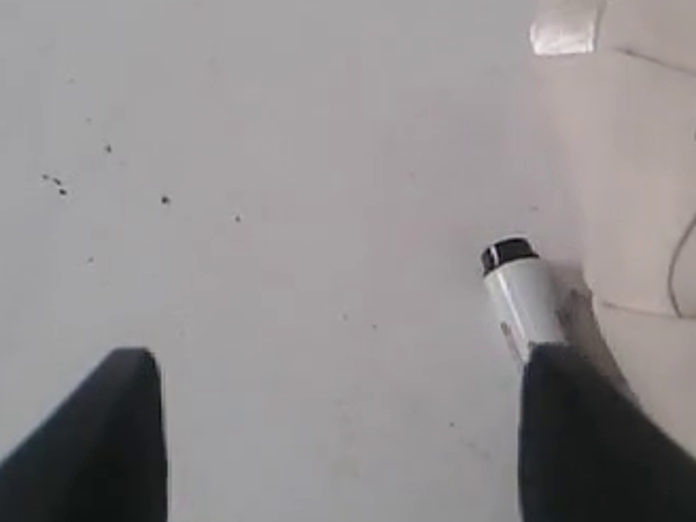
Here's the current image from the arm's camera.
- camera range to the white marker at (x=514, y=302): 23.7 cm
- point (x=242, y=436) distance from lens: 23.6 cm
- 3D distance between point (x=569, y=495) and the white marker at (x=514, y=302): 13.6 cm
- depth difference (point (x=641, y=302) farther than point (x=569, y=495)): 14.1 cm
